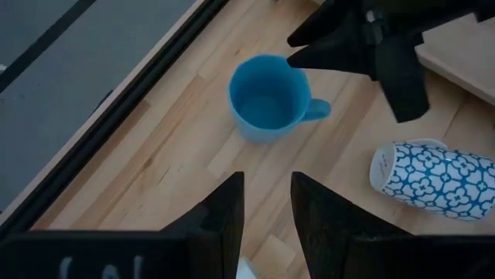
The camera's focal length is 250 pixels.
1. What is the forward (approach-axis) distance from the jaw tips to the light blue mug at <266, 98>?
approx. 9.9 in
2. Verify: TCP axis passes within 1.1 in of the light blue mug at <266, 98>. Return a boolean.
true
